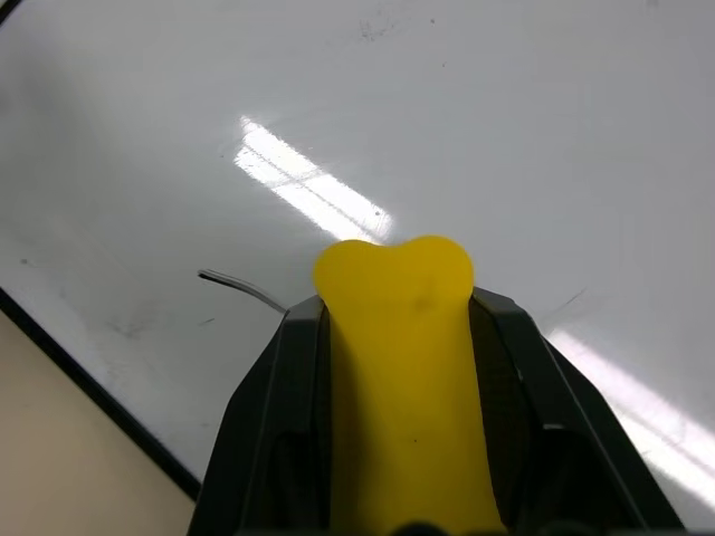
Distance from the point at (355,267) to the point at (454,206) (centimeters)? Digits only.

4.2

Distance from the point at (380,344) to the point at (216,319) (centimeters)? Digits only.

5.3

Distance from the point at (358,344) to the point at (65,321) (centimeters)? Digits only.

9.1

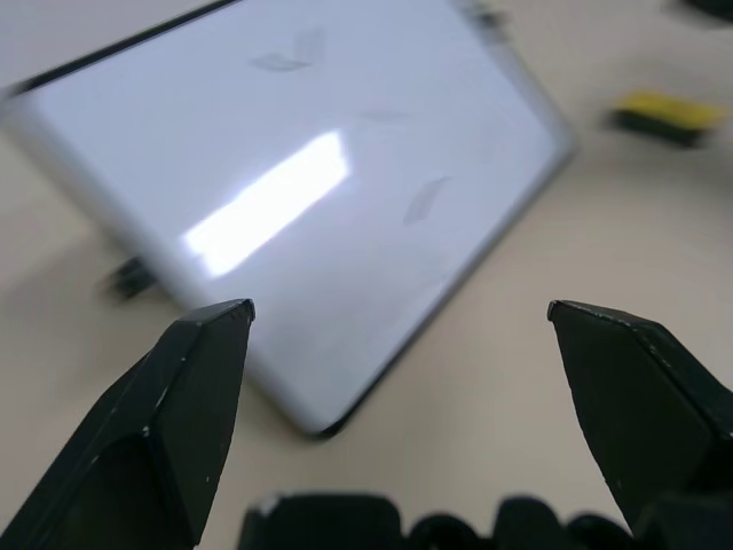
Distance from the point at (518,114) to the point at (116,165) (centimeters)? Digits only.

23.8

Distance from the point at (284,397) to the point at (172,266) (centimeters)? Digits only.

7.0

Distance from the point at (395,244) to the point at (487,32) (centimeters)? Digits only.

18.1

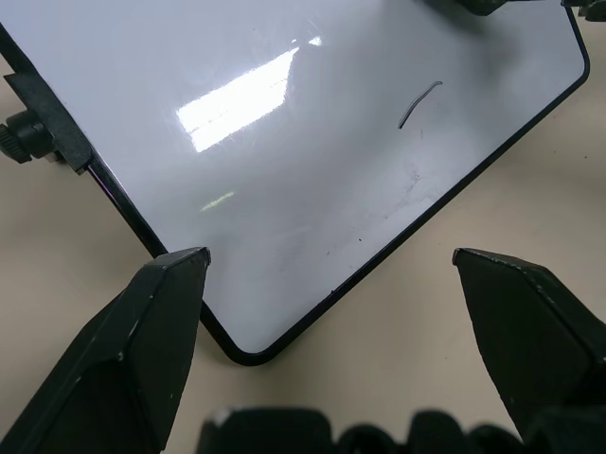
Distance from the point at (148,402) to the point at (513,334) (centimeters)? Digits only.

7.3

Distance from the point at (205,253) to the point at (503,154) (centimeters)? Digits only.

18.2

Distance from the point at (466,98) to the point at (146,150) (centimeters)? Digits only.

15.6

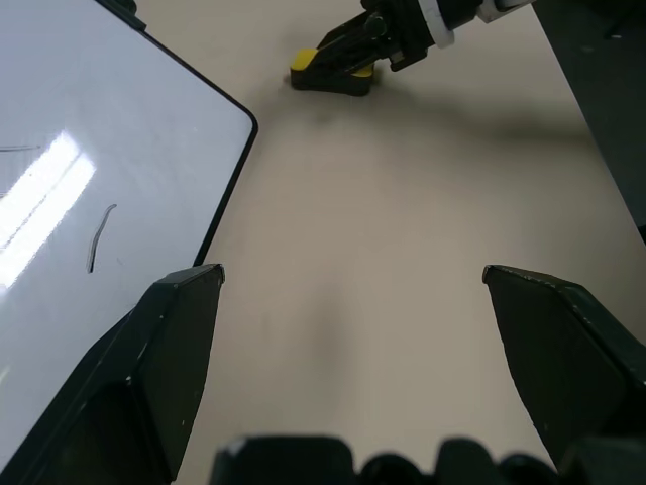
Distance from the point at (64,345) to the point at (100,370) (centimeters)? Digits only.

11.9

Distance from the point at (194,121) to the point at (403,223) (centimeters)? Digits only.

14.4

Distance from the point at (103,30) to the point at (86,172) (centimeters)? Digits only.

10.1

